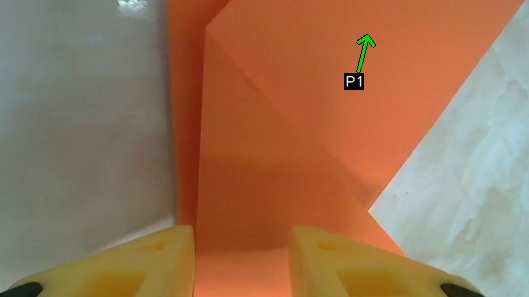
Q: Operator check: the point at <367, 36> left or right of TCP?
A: right
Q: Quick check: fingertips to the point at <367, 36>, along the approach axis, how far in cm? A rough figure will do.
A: 3
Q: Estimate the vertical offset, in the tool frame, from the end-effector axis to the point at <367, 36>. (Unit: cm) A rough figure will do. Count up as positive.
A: 4
